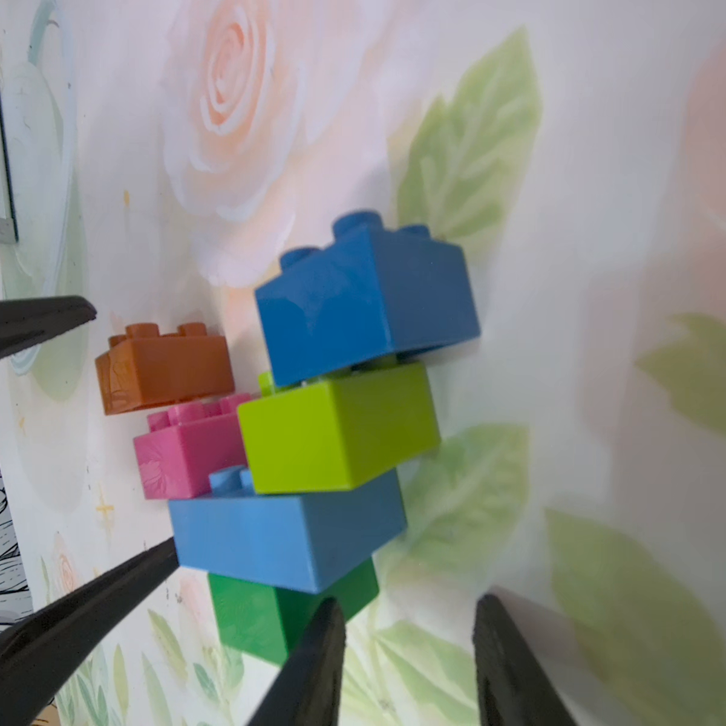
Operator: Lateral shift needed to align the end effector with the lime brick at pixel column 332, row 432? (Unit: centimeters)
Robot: Maybe 1.6cm left.
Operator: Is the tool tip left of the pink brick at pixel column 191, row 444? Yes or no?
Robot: No.
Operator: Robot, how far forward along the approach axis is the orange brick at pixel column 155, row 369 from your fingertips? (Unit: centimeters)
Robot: That'd be 5.2cm.
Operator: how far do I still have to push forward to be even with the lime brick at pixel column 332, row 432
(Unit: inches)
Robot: About 0.2in along the axis.
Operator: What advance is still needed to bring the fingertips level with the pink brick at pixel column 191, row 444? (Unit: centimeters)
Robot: Approximately 3.7cm.
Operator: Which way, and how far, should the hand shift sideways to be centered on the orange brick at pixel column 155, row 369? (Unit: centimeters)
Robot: It comes to 8.1cm left.
